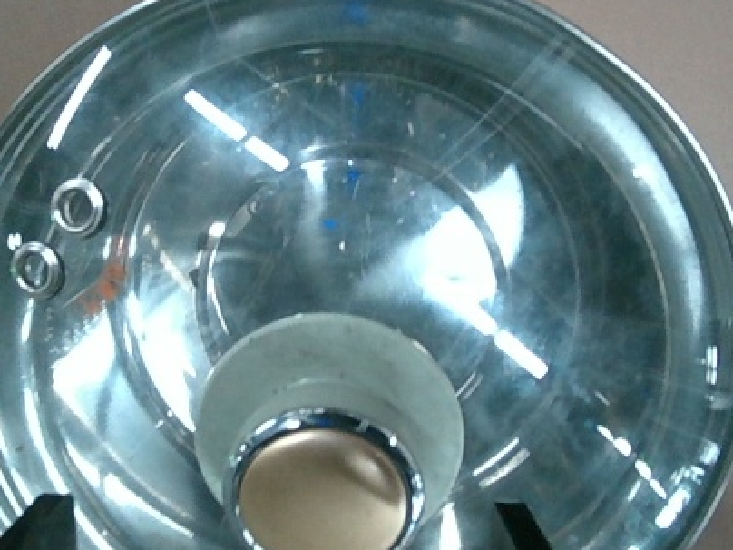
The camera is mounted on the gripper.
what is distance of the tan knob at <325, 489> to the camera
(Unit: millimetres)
About 151 millimetres.
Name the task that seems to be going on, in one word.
Grasping
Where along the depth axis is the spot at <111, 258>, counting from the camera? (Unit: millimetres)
About 207 millimetres.
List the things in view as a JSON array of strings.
["round glass lid", "tan knob with a shiny rim", "two small metal rings", "dark gripper tips", "brownish surface"]
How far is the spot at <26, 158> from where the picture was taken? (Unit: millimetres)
About 189 millimetres.
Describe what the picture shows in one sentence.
A round, shiny glass lid with a tan, metal-rimmed knob is seen from above, with two small metal rings at its left and dark gripper tips at the bottom edge.
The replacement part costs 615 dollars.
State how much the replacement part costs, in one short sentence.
The replacement part costs 615 dollars.
